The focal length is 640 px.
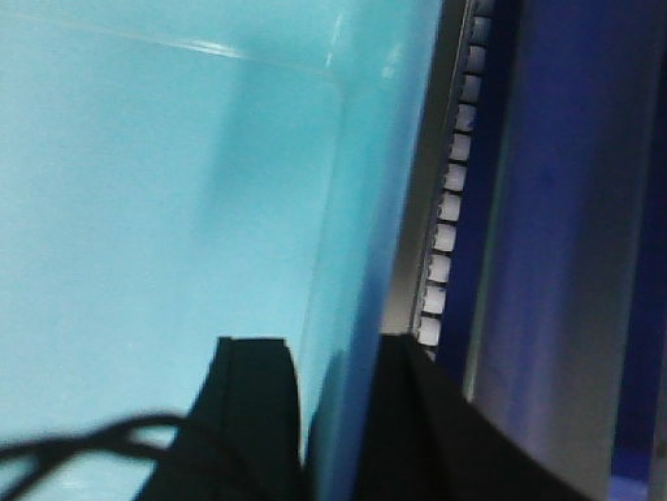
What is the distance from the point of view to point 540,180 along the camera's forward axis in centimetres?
18.4

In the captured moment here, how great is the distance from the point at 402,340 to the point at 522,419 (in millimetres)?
84

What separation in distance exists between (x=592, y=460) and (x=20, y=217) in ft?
0.622

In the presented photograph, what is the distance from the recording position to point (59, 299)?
0.205 m

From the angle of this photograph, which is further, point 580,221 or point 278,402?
point 580,221

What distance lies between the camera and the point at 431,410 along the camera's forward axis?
0.090m

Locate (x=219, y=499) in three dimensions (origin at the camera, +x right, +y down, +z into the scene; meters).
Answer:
(-0.013, 0.028, 0.074)

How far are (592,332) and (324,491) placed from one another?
12.8 cm

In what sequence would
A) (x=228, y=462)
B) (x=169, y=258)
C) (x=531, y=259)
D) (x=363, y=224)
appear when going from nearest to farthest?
(x=228, y=462) → (x=363, y=224) → (x=531, y=259) → (x=169, y=258)

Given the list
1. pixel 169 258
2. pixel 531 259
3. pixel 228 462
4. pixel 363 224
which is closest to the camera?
pixel 228 462

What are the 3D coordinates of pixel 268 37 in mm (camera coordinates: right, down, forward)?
(-23, -76, 224)

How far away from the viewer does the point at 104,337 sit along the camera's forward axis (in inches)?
8.34

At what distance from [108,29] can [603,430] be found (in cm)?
21.0

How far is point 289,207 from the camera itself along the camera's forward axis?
23.5 centimetres

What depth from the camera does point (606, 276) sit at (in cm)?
18.4

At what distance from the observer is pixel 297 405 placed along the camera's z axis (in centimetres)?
9.7

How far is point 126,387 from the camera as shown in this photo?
0.233 m

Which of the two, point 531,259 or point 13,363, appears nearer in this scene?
point 531,259

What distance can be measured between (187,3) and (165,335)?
4.54 inches

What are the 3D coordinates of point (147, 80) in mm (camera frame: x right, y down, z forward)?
(-65, -59, 220)

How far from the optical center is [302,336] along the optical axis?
0.247m

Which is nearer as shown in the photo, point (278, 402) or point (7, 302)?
point (278, 402)

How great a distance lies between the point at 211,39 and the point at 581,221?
13.8 centimetres
